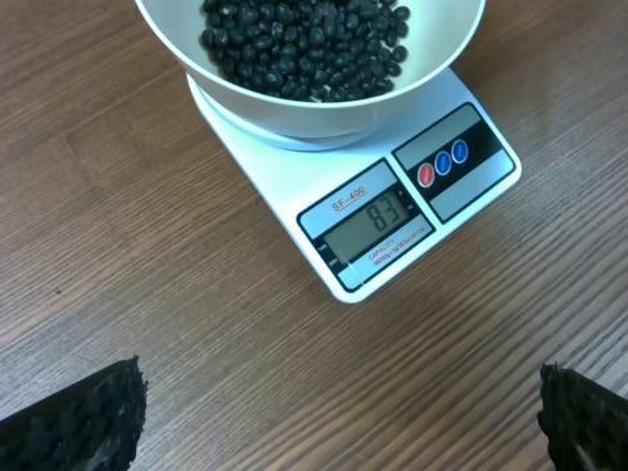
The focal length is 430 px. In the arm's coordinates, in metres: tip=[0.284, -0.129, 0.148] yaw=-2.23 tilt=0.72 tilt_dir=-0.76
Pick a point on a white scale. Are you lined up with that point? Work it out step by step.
White scale: pixel (372, 198)
Spot straight below the gripper: (326, 363)
Error right in the picture ~ 0.024 m
Error up in the picture ~ 0.097 m
Picture right, in the arm's axes = (cos(yaw), sin(yaw)) = (cos(-2.23), sin(-2.23)) = (-0.612, -0.790)
Picture up, in the arm's axes = (-sin(yaw), cos(yaw)) = (0.790, -0.612)
Move = error right * picture right + error up * picture up = 0.024 * (-0.612, -0.790) + 0.097 * (0.790, -0.612) = (0.062, -0.078) m
Target = tip + move = (0.284, -0.129) + (0.062, -0.078) = (0.346, -0.207) m
Distance to move = sqrt(0.062**2 + (-0.078)**2) = 0.100 m
Lined up (within 0.02 m)? 0.100 >= 0.02, so no
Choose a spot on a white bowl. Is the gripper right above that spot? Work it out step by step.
White bowl: pixel (445, 20)
Spot straight below the gripper: (326, 363)
Error right in the picture ~ 0.058 m
Error up in the picture ~ 0.182 m
Picture right, in the arm's axes = (cos(yaw), sin(yaw)) = (cos(-2.23), sin(-2.23)) = (-0.612, -0.790)
Picture up, in the arm's axes = (-sin(yaw), cos(yaw)) = (0.790, -0.612)
Move = error right * picture right + error up * picture up = 0.058 * (-0.612, -0.790) + 0.182 * (0.790, -0.612) = (0.108, -0.157) m
Target = tip + move = (0.284, -0.129) + (0.108, -0.157) = (0.392, -0.286) m
Distance to move = sqrt(0.108**2 + (-0.157)**2) = 0.191 m
Lined up (within 0.02 m)? 0.191 >= 0.02, so no
